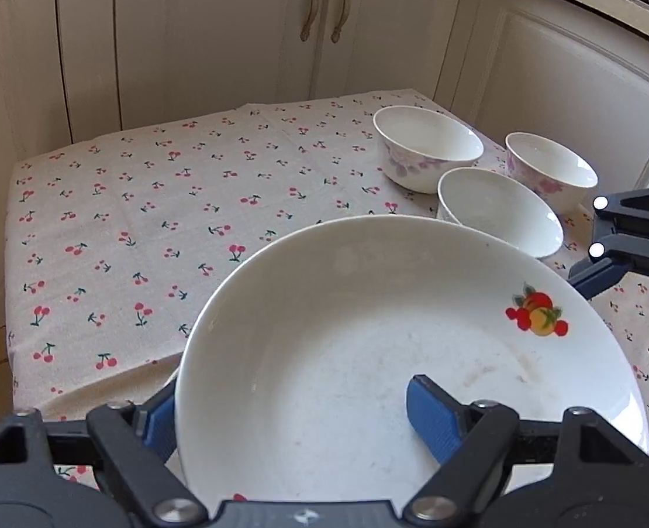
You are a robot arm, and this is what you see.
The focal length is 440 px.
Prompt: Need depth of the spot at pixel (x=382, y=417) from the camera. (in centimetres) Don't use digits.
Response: fifteen centimetres

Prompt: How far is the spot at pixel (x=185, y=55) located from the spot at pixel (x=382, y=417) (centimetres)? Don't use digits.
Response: sixty-six centimetres

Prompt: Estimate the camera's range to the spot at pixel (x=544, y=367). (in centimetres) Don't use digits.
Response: seventeen centimetres

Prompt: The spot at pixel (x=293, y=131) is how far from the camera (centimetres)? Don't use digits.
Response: forty-seven centimetres

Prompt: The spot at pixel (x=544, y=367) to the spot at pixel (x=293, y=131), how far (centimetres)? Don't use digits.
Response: thirty-seven centimetres

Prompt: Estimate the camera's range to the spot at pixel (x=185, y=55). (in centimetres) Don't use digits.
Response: sixty-two centimetres

